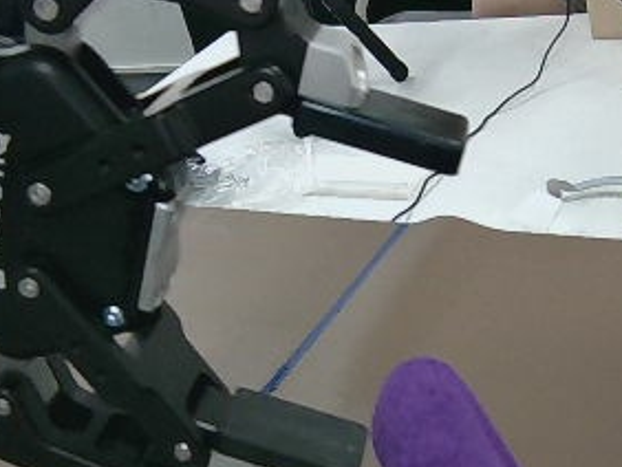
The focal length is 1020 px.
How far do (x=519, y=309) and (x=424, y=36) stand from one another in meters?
0.90

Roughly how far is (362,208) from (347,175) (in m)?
0.09

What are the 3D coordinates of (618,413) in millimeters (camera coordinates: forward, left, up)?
(645, -197, -115)

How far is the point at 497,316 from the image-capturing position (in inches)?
30.15

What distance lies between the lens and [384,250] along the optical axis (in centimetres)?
89.0

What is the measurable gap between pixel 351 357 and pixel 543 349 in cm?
14.6

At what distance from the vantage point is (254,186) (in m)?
1.31

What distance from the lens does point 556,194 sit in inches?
42.95

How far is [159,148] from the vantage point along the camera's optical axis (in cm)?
25.6

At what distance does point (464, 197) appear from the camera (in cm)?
114.7

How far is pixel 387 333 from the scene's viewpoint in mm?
789

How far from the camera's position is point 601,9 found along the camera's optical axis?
1375 millimetres

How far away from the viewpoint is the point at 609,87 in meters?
1.27

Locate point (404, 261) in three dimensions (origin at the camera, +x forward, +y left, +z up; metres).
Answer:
(0.866, -0.080, -0.024)

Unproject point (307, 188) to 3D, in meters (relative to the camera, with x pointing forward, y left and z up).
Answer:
(1.263, 0.004, 0.056)
